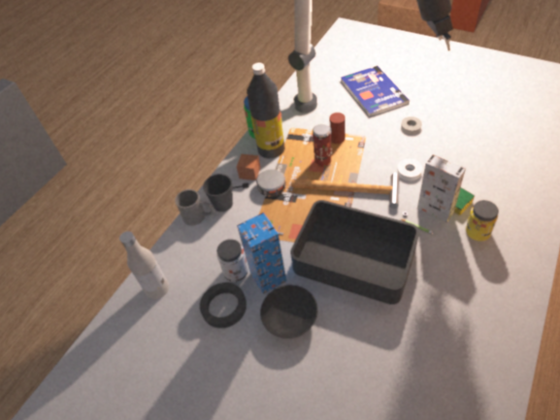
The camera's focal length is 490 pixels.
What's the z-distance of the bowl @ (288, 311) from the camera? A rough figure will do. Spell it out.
one hundred eighteen centimetres

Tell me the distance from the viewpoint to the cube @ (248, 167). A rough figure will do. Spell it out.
one hundred forty-three centimetres

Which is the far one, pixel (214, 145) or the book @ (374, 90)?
pixel (214, 145)

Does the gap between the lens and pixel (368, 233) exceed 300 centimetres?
no

